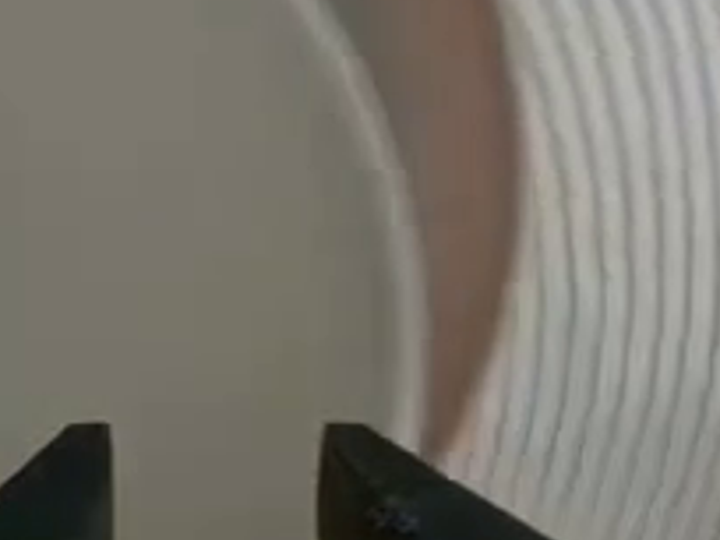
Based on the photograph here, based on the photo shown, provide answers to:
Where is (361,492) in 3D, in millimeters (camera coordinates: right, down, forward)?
(0, 17, 91)

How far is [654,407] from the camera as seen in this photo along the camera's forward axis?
8.96 inches

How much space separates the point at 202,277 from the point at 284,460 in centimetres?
3.8

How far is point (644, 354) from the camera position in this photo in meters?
0.224

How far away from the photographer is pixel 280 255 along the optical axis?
197 millimetres

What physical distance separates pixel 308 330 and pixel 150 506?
0.140 ft

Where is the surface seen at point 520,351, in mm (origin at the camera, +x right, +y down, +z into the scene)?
(28, 15, 216)

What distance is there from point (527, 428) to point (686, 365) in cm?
3.2

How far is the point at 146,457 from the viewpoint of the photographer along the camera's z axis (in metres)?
0.199

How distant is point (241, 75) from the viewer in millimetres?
187

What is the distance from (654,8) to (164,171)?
0.286ft

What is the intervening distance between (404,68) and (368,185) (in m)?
0.020

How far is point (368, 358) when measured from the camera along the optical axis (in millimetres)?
207

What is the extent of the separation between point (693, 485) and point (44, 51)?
148mm

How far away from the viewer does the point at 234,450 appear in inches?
8.03

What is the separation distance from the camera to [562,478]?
0.226 metres

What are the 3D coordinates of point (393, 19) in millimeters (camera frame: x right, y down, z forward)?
(5, -41, 192)

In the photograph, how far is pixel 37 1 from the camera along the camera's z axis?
17.4 centimetres
